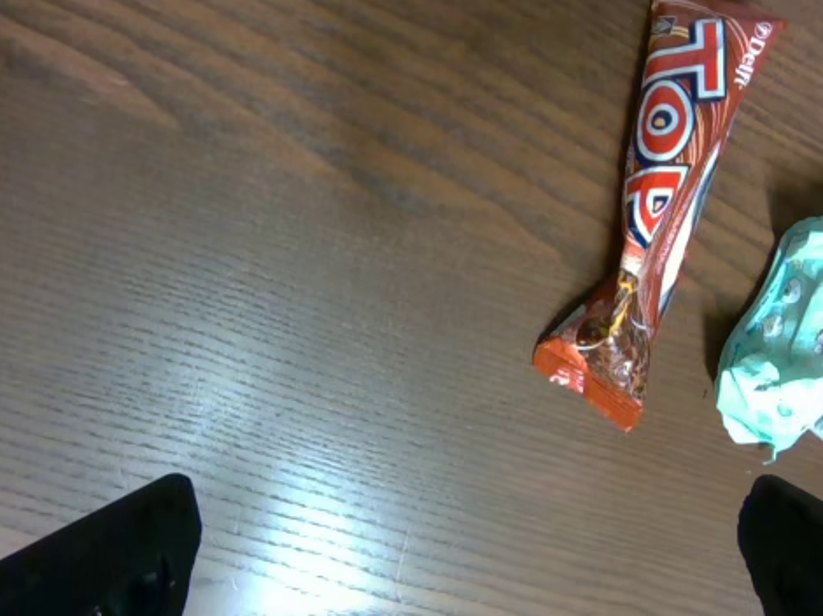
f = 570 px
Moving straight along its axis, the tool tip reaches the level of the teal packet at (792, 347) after 13.9 centimetres.
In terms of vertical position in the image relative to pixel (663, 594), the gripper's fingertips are further up.
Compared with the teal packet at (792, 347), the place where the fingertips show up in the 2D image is lower.
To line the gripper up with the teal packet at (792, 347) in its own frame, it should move 13.9 centimetres to the right and 5.0 centimetres down.
